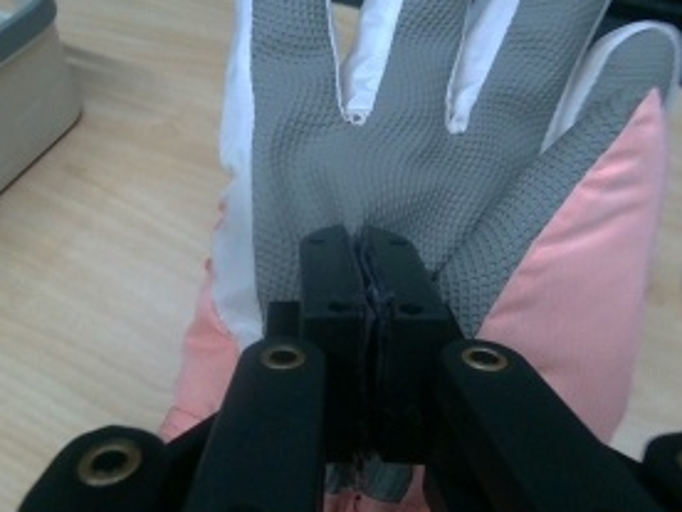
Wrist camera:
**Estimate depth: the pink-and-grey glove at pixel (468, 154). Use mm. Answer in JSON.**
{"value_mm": 133}

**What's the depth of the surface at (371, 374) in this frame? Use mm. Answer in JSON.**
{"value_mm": 84}

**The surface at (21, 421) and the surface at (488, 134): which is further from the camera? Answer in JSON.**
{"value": "surface at (21, 421)"}

